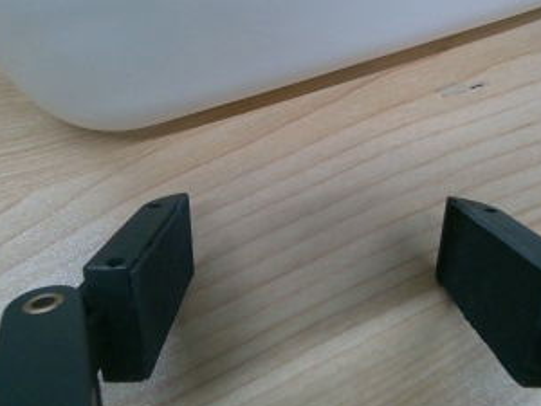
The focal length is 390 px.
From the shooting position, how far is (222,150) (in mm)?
127

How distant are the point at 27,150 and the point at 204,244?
6.9cm

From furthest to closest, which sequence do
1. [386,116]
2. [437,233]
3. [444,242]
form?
[386,116]
[437,233]
[444,242]

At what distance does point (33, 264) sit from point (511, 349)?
0.381 feet

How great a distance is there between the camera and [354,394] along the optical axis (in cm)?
9.3

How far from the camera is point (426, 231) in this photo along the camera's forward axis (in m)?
0.112

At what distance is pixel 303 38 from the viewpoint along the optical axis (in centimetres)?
11.4

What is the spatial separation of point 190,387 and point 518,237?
0.256 ft

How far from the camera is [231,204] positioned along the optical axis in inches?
4.64

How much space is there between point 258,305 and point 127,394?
0.123ft

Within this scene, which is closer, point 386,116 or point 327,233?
point 327,233

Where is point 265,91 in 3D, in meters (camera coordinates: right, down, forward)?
(-0.002, -0.040, 0.139)

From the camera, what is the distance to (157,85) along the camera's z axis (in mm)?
110

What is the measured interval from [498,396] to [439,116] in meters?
0.086

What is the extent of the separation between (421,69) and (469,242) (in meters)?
0.090

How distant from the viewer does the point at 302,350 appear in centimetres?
9.8

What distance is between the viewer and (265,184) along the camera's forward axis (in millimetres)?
121

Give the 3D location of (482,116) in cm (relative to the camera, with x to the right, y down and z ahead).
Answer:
(7.3, -3.0, 13.2)

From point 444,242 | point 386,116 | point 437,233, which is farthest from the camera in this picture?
point 386,116

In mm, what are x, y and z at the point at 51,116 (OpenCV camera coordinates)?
(-76, -30, 136)

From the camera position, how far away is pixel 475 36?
152mm

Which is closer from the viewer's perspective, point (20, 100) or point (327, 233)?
point (327, 233)
